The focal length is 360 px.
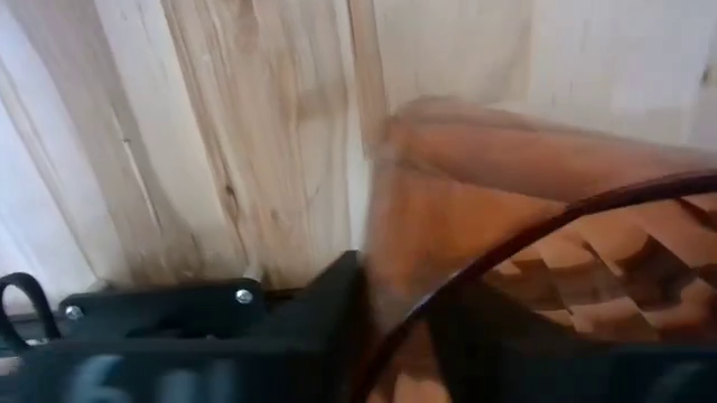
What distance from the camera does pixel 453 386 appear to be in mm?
80

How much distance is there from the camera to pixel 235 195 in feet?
0.729

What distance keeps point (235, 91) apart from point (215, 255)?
10.7 centimetres

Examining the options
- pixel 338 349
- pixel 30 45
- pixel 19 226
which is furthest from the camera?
pixel 19 226

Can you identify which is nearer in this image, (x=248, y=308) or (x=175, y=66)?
(x=175, y=66)

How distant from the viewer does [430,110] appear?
206mm

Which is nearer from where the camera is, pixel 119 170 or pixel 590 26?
pixel 590 26

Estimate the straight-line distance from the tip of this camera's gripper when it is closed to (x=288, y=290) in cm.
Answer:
15.7

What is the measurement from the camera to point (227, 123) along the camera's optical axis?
0.206 metres

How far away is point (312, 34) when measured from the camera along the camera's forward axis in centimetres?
18.9

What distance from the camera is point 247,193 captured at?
0.222 meters

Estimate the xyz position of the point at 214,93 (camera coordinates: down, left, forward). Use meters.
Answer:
(-0.061, 0.081, 0.199)

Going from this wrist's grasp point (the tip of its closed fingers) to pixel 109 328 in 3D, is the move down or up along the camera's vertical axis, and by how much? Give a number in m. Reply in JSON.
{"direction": "down", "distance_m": 0.058}

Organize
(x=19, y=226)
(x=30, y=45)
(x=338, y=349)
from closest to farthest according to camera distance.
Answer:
(x=338, y=349), (x=30, y=45), (x=19, y=226)

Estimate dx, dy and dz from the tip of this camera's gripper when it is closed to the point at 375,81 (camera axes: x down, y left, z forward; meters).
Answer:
(-0.087, 0.002, 0.089)

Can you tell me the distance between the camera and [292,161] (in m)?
0.215

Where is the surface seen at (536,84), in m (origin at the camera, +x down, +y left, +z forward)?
(-0.067, -0.098, 0.202)

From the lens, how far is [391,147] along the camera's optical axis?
21.2 cm

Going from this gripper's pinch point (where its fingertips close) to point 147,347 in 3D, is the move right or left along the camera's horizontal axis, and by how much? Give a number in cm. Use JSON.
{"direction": "left", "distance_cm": 3.1}

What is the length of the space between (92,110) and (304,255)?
147 millimetres

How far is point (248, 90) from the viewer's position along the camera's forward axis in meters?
0.199

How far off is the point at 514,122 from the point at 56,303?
1.054ft

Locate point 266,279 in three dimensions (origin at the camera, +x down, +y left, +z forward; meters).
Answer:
(0.051, 0.064, 0.245)

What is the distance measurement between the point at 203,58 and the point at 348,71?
78 millimetres

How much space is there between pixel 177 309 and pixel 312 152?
0.129 m

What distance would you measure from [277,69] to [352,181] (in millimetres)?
76
